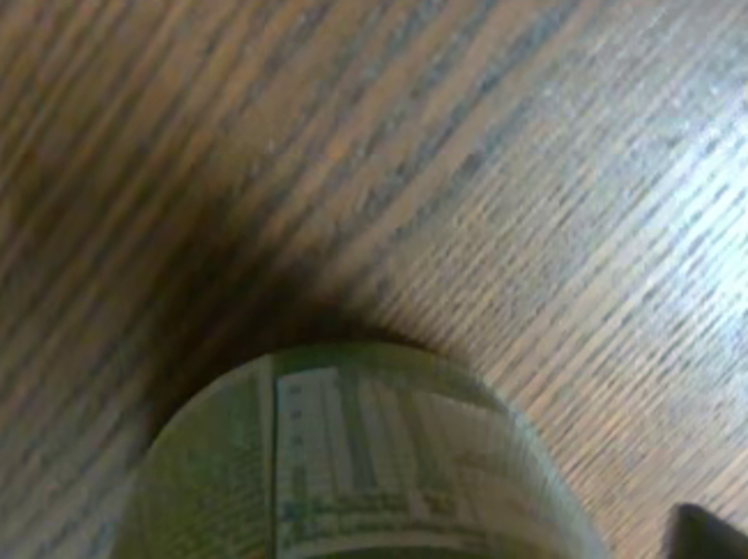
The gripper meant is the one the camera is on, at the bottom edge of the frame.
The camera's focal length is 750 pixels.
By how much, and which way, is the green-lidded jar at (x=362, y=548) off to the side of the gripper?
Right: 0.3 cm
